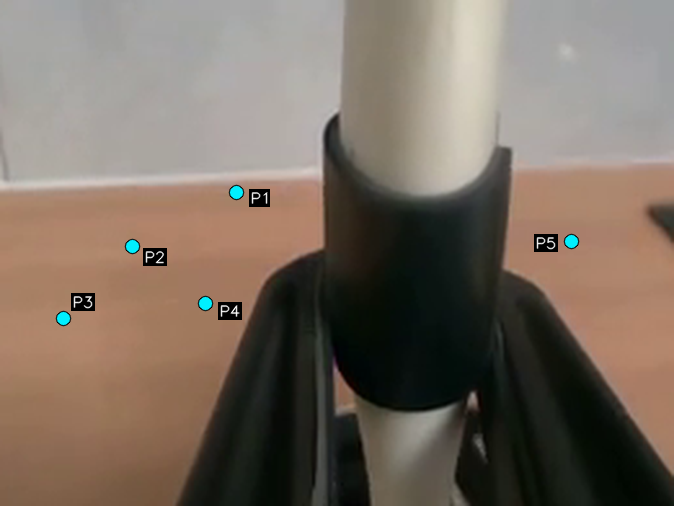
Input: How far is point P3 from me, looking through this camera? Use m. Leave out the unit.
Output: 0.529
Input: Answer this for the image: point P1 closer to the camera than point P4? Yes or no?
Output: no
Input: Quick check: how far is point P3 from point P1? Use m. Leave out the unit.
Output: 0.194
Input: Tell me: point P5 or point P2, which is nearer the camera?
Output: point P2
